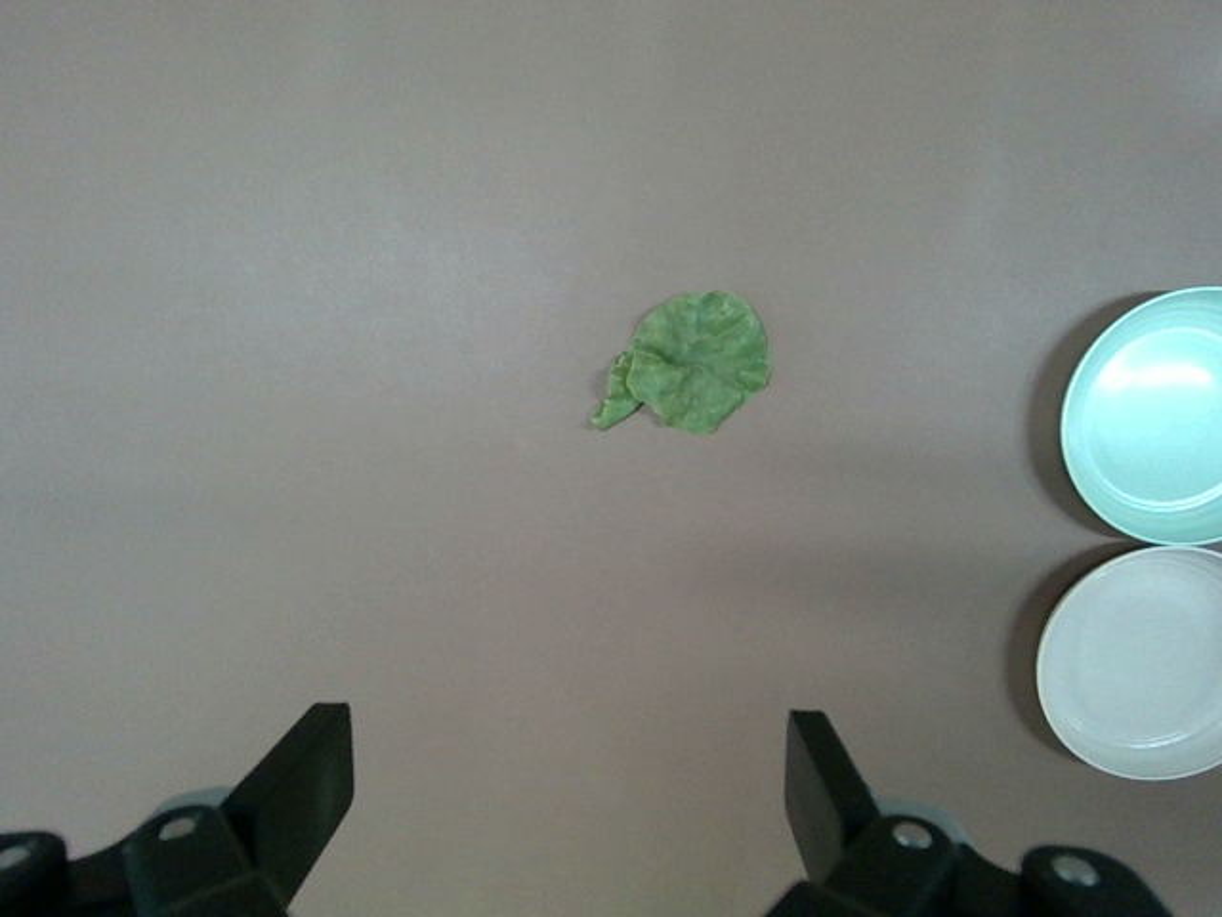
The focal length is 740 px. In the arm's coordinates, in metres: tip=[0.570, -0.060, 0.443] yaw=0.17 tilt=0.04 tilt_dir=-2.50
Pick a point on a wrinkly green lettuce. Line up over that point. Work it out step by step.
Wrinkly green lettuce: pixel (694, 362)
Where the gripper would land: (626, 484)
Error right in the picture ≈ 0.055 m
Error up in the picture ≈ 0.097 m
Picture right, in the arm's axes = (cos(yaw), sin(yaw)) = (cos(0.17), sin(0.17)) = (0.986, 0.169)
Picture up, in the arm's axes = (-sin(yaw), cos(yaw)) = (-0.169, 0.986)
Move = error right × picture right + error up × picture up = 0.055 × (0.986, 0.169) + 0.097 × (-0.169, 0.986) = (0.038, 0.105) m
Target = tip + move = (0.570, -0.060) + (0.038, 0.105) = (0.608, 0.045) m
Distance to move = √(0.038² + 0.105²) = 0.112 m
Lined up to begin with (within 0.02 m)? 0.112 ≥ 0.02, so no
